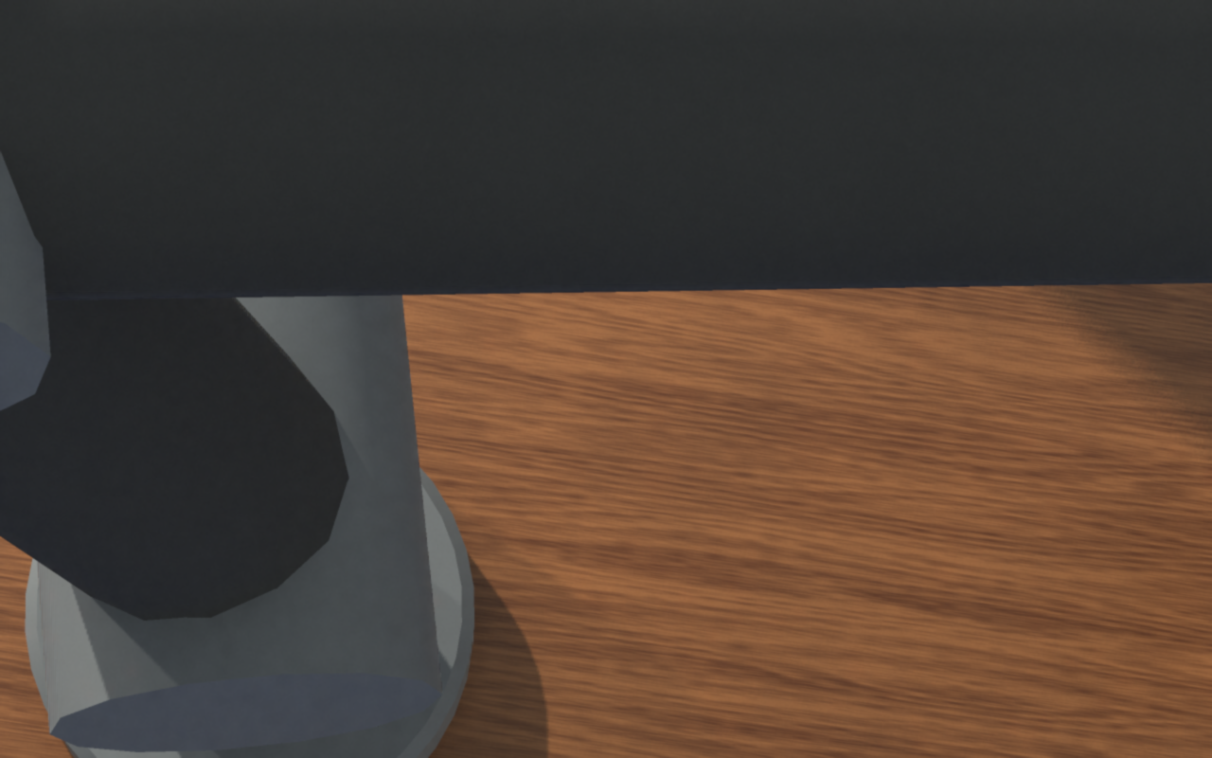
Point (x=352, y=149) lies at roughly 66.5 cm from the camera.
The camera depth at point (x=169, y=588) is 92.8 cm.
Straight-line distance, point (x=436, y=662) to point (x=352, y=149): 37.1 cm.
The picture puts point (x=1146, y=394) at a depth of 122.8 cm.
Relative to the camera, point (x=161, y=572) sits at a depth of 91.2 cm.
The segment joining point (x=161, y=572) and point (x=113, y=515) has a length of 5.9 cm.
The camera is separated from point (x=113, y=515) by 85.5 cm.
